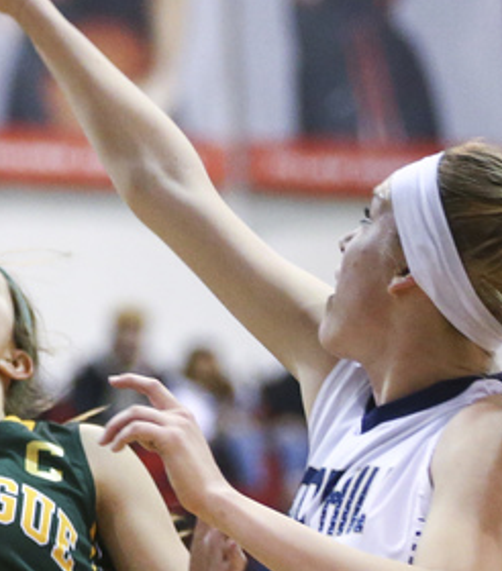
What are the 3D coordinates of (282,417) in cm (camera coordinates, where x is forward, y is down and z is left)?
(2105, 71, -17)

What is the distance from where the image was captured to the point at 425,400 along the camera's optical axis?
580cm

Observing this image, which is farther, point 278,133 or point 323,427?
point 278,133

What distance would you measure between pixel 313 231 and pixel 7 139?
102 inches

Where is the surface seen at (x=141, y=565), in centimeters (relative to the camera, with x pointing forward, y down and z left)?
(637, 46, 18)

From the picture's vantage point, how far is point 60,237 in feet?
81.0

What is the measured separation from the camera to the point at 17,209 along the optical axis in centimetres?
2440

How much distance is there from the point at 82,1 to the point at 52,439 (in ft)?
57.3

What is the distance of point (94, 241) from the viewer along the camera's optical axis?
988 inches

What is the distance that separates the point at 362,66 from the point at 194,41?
3.52ft

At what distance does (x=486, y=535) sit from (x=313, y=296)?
1195mm

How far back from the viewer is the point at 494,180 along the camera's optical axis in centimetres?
572

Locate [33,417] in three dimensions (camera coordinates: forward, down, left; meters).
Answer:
(6.93, 0.23, 0.38)

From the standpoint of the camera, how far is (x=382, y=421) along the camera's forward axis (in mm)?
5892

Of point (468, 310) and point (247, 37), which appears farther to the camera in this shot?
point (247, 37)

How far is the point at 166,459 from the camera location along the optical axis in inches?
204

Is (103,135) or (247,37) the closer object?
(103,135)

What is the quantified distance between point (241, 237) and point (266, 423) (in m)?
14.4

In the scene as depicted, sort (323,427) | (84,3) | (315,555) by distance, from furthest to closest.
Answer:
(84,3) > (323,427) > (315,555)

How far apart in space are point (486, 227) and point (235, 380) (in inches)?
705

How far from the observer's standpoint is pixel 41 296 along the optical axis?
24.4m

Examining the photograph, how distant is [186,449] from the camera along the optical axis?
5223 mm

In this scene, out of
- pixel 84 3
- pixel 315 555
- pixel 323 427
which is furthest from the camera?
pixel 84 3
